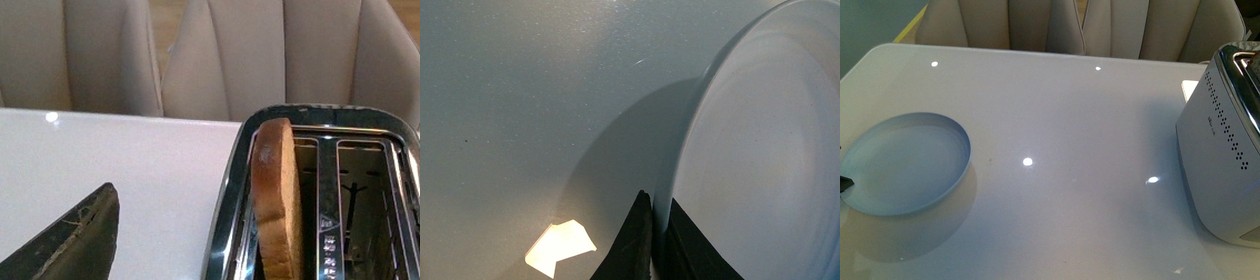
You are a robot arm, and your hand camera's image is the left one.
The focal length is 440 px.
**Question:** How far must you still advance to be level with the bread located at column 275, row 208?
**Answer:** 11.3 cm

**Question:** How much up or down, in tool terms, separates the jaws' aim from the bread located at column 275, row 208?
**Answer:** down 10.9 cm

